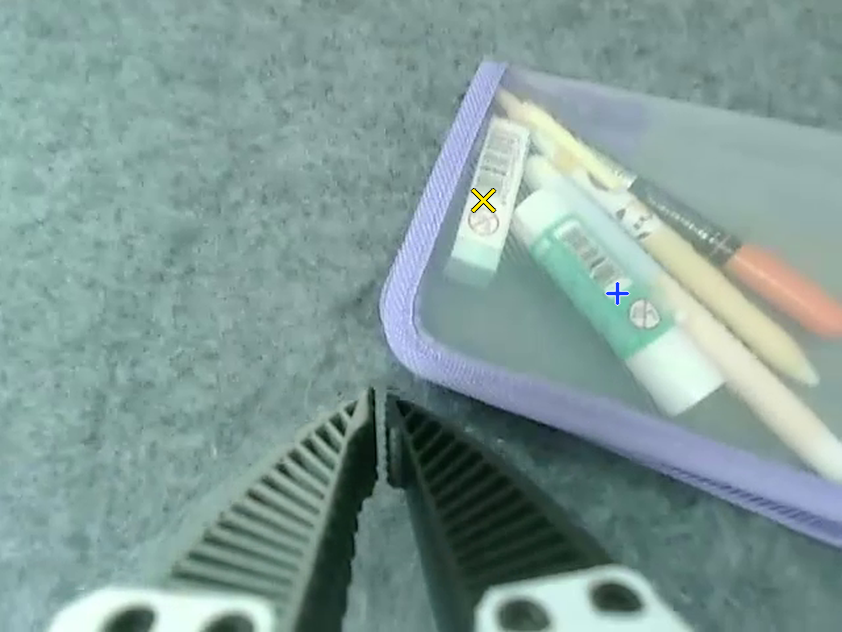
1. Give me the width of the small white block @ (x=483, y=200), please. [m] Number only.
0.017
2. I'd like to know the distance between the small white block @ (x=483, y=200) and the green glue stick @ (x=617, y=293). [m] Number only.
0.056
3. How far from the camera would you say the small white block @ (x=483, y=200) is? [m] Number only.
0.210
